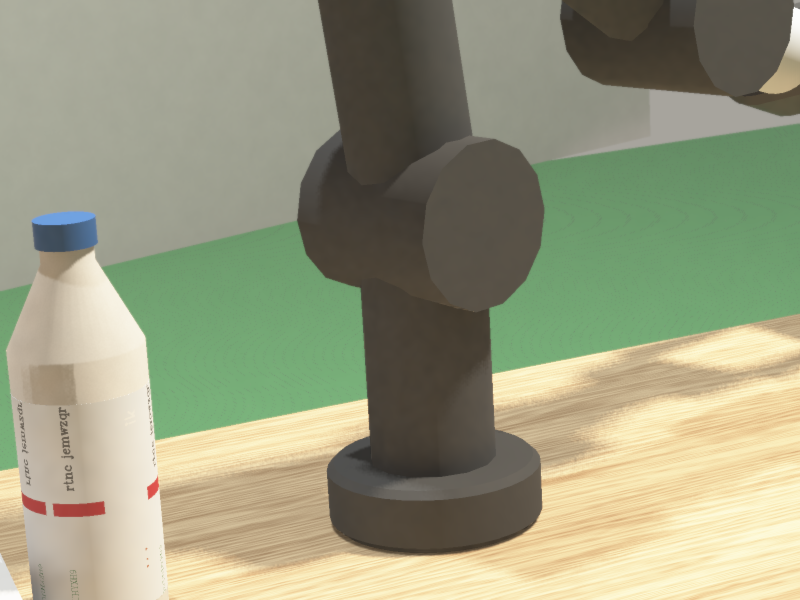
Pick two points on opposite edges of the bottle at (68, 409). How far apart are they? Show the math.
Physical size ~ 6.5 cm
Edges: (13, 415), (150, 402)
Size in the image = sqrt((150 - 13)**2 + (415 - 402)**2) = 138 px
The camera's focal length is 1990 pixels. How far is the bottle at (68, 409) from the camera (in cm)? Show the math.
Distance from the camera = focal length * physical size / size in the image = 1990 * 6.5 / 138 = 93.7 cm
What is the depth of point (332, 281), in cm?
497.5
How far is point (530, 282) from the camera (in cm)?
485.4
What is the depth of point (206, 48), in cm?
539.8
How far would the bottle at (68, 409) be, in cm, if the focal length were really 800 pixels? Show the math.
Distance from the camera = focal length * physical size / size in the image = 800 * 6.5 / 138 = 37.7 cm
